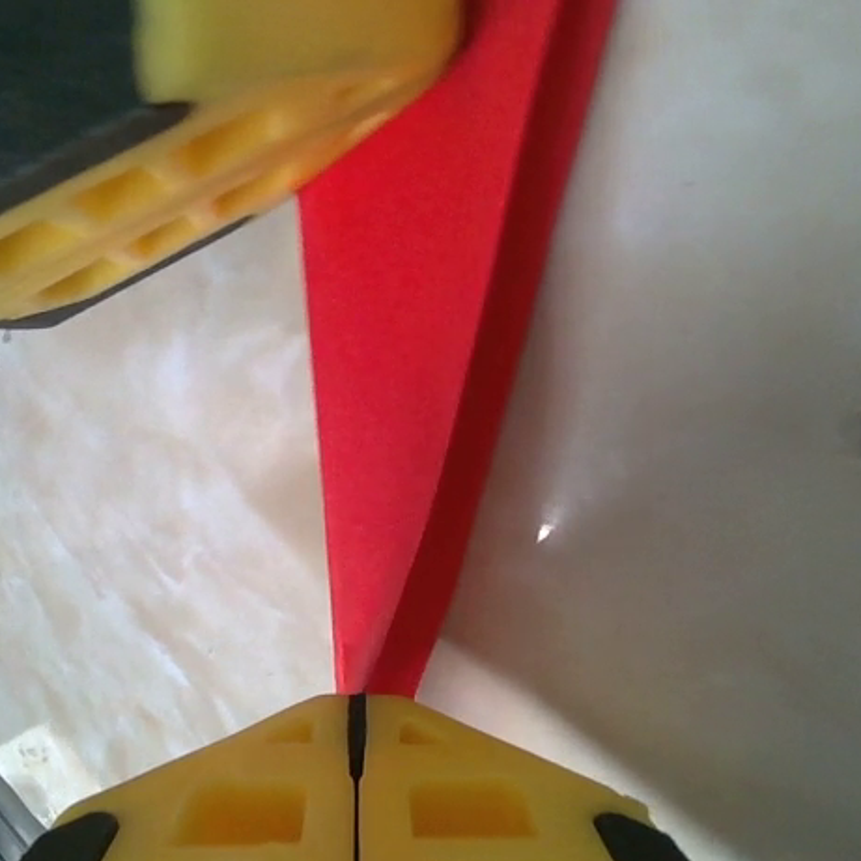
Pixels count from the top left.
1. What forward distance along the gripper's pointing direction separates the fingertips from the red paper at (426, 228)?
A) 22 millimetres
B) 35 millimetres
A)
